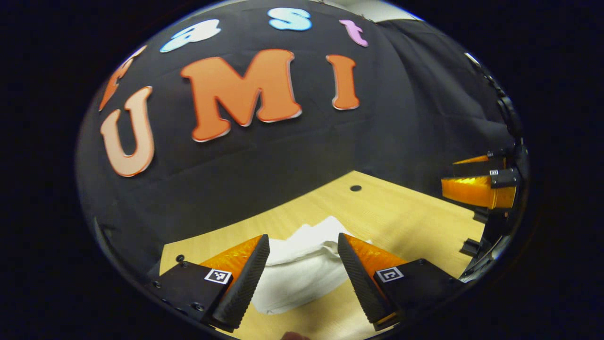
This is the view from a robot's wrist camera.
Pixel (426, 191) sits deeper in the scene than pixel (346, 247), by 60 cm.
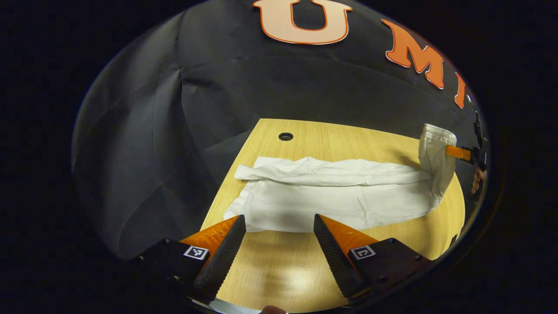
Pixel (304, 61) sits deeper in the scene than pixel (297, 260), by 16 cm.
